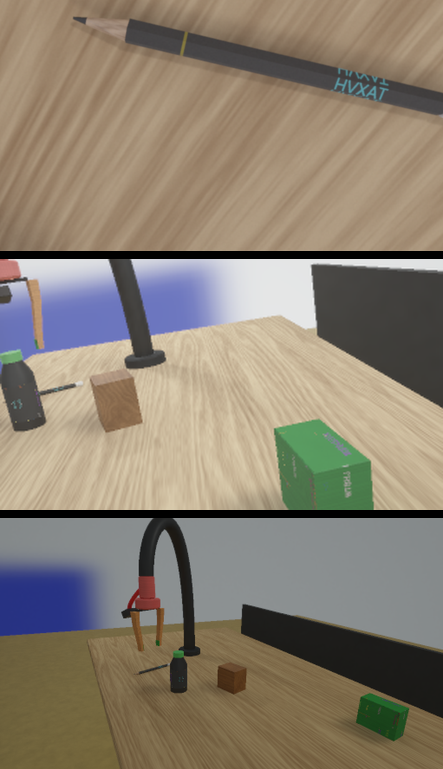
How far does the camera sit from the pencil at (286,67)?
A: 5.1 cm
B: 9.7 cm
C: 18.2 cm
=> C
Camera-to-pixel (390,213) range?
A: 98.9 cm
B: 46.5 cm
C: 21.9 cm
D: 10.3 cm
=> C
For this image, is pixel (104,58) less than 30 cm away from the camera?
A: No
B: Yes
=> B
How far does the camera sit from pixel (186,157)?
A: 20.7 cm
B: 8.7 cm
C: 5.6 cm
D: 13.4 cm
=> A
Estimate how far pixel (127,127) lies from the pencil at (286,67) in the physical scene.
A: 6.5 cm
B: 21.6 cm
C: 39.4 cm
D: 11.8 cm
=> A
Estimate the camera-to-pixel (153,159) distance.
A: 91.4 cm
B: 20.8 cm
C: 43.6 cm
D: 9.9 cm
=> B
